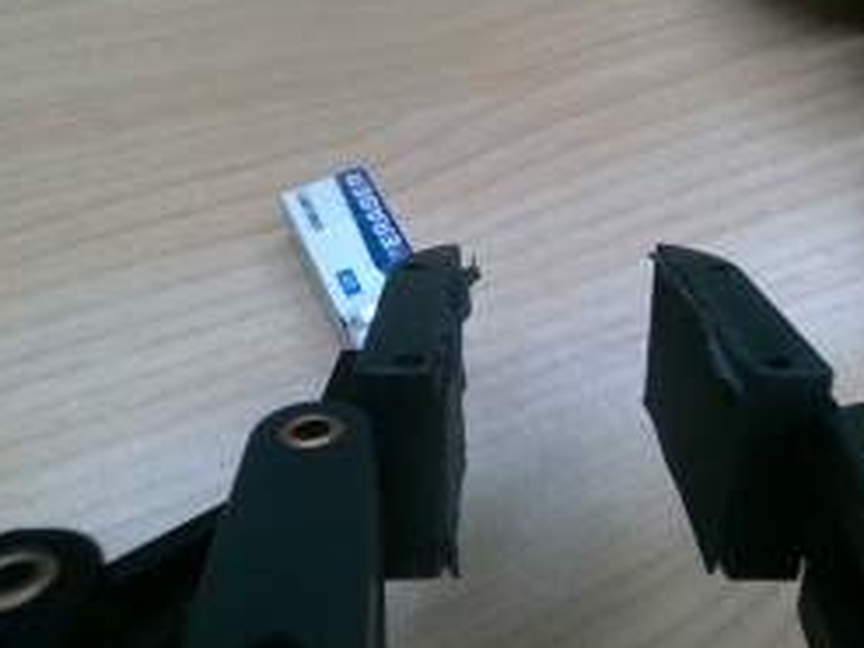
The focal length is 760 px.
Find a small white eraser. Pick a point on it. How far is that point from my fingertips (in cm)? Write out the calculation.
Where the fingertips would meet: pixel (547, 317), depth ≈ 11.4 cm
Small white eraser: pixel (344, 229), depth ≈ 14.0 cm
Forward = object depth − fingertip depth = 14.0 − 11.4 = 2.6 cm
Right of the fingertips ≈ -3.5 cm
Down from the fingertips ≈ -1.4 cm
Distance = √(forward² + right² + down²) = √(2.6² + (-3.5)² + (-1.4)²) = 4.6 cm
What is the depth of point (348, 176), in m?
0.148
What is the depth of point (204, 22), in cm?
19.3
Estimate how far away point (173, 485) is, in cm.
12.3
